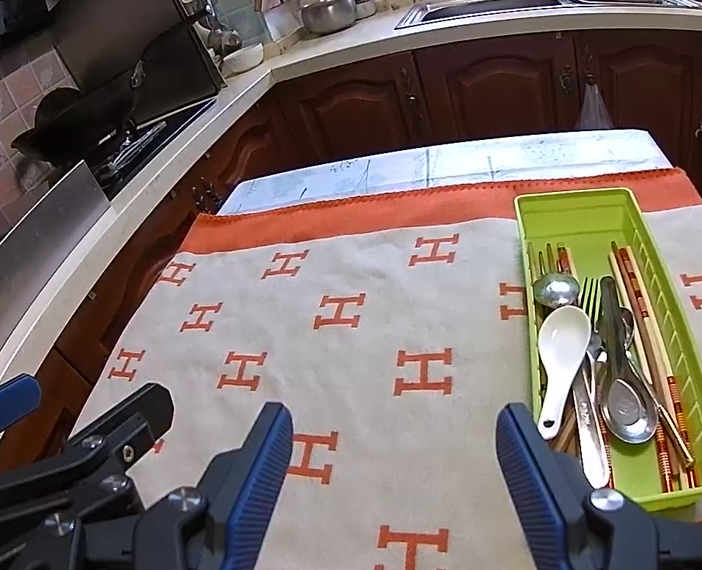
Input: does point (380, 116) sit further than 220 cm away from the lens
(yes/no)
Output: no
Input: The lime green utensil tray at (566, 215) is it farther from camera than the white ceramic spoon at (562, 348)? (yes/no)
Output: yes
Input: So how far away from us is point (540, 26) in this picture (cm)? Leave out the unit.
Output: 76.1
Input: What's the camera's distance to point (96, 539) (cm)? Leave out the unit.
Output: 7.1
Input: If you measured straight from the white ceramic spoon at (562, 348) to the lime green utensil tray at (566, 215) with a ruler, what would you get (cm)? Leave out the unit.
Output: 16.6
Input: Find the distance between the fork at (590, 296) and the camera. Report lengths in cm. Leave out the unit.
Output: 32.4
